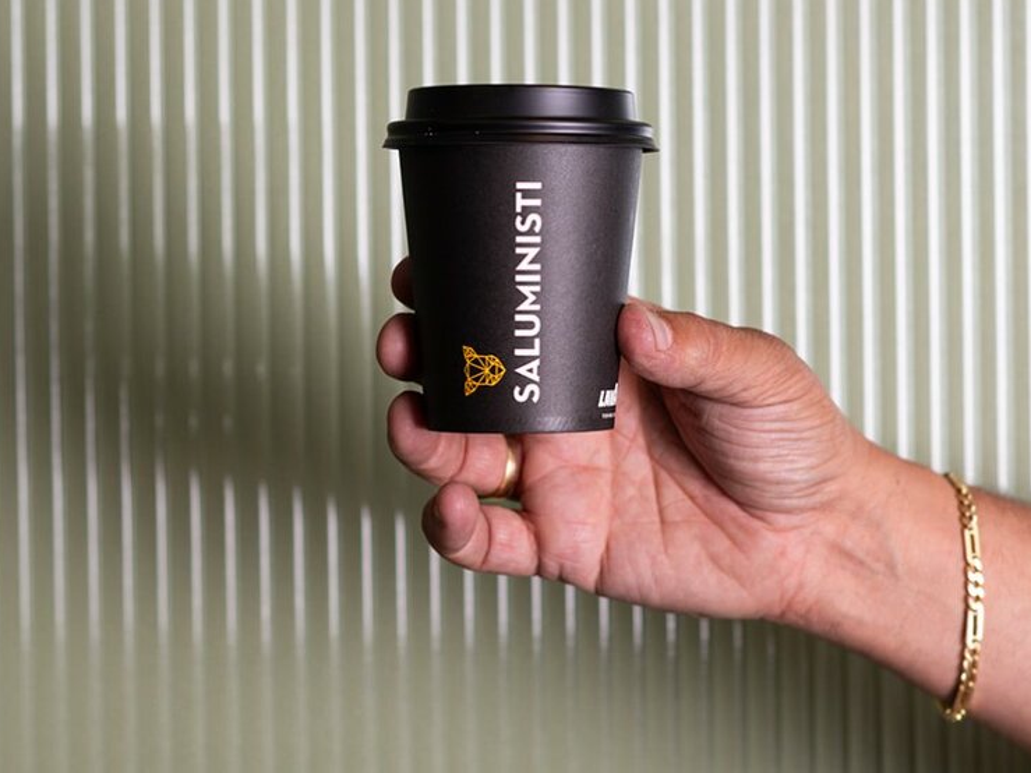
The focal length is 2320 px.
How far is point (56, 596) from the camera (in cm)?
89.0
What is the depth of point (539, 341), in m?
0.660
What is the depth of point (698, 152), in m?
0.871
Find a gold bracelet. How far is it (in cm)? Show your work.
Pixel: (970, 604)
Endpoints: (964, 716), (967, 484)
Span in the image = √((967 − 964)² + (716 − 484)²) = 232 px
Real span ≈ 7.7 cm
Distance from the camera = focal length × real span / span in the image = 2320 × 7.7 / 232 = 77.0 cm
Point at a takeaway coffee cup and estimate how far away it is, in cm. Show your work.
Pixel: (519, 249)
Endpoints: (519, 87), (519, 430)
Span in the image = 430 − 87 = 343 px
Real span ≈ 9.8 cm
Distance from the camera = focal length × real span / span in the image = 2320 × 9.8 / 343 = 66.3 cm
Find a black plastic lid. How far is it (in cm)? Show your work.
Pixel: (518, 115)
Endpoints: (389, 123), (649, 126)
Span in the image = √((649 − 389)² + (126 − 123)²) = 260 px
Real span ≈ 7.3 cm
Distance from the camera = focal length × real span / span in the image = 2320 × 7.3 / 260 = 65.1 cm
